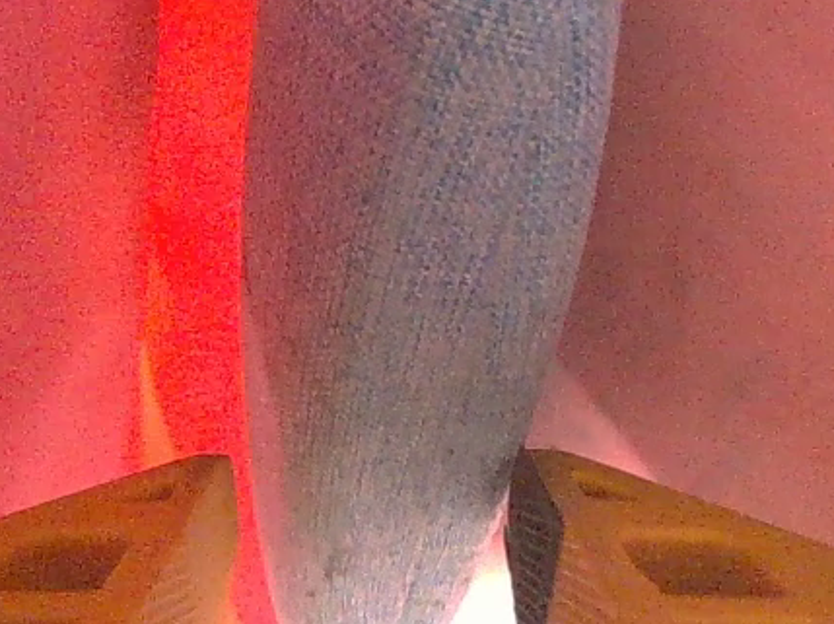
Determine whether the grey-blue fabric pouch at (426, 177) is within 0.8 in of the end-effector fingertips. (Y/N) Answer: N
